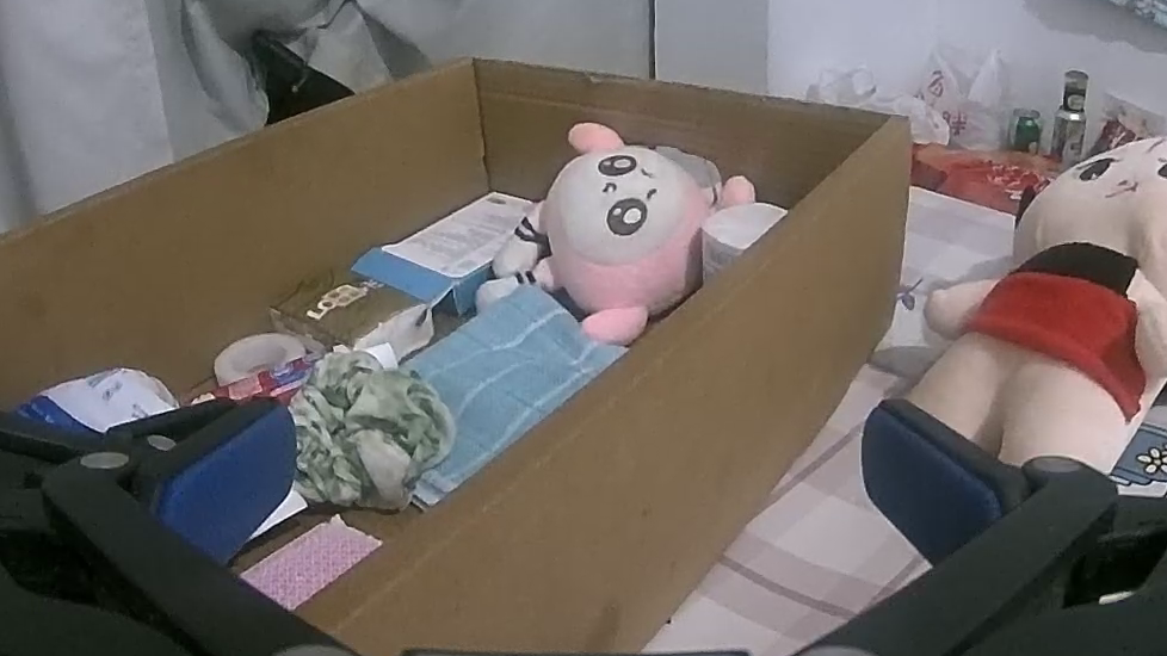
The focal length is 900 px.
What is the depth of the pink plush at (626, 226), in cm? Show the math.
True size ≈ 8.6 cm
Endpoints: (578, 310), (667, 156)
Size in the image = √((667 - 578)² + (310 - 156)²) = 178 px
Depth = focal length × true size / size in the image = 900 × 8.6 / 178 = 43.5 cm
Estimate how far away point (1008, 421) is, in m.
0.30
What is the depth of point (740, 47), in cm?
148.7
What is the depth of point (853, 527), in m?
0.32
